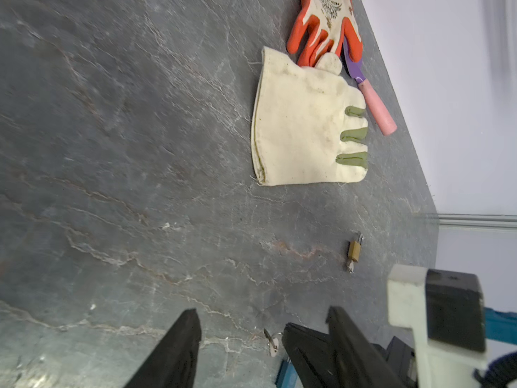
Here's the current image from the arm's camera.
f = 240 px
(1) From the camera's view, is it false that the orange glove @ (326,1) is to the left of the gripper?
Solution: yes
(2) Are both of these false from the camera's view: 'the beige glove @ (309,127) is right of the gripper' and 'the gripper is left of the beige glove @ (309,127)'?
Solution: no
